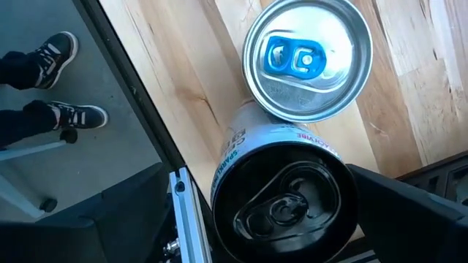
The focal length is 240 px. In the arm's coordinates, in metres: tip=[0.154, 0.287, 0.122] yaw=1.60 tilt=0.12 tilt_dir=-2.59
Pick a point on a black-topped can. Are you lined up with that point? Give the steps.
Black-topped can: at (281, 193)
Spot straight below the gripper: (261, 171)
Offset right in the image ~ 0.007 m
Offset up in the image ~ 0.001 m
Image right, in the arm's axes = (cos(yaw), sin(yaw)) = (cos(1.60), sin(1.60)) = (-0.029, 1.000)
Image up, in the arm's axes = (-sin(yaw), cos(yaw)) = (-1.000, -0.029)
Move = offset right * image right + offset up * image up = 0.007 * (-0.029, 1.000) + 0.001 * (-1.000, -0.029) = (-0.001, 0.007) m
New position = tip + move = (0.154, 0.287) + (-0.001, 0.007) = (0.153, 0.294) m
Distance to move = sqrt((-0.001)**2 + 0.007**2) = 0.007 m
Lined up (within 0.02 m)? 0.007 < 0.02, so yes
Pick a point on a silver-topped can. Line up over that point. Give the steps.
Silver-topped can: at (307, 59)
Spot straight below the gripper: (261, 171)
Offset right in the image ~ 0.017 m
Offset up in the image ~ 0.050 m
Image right, in the arm's axes = (cos(yaw), sin(yaw)) = (cos(1.60), sin(1.60)) = (-0.029, 1.000)
Image up, in the arm's axes = (-sin(yaw), cos(yaw)) = (-1.000, -0.029)
Move = offset right * image right + offset up * image up = 0.017 * (-0.029, 1.000) + 0.050 * (-1.000, -0.029) = (-0.050, 0.016) m
New position = tip + move = (0.154, 0.287) + (-0.050, 0.016) = (0.104, 0.303) m
Distance to move = sqrt((-0.050)**2 + 0.016**2) = 0.052 m
Already lined up (within 0.02 m)? 0.052 >= 0.02, so no
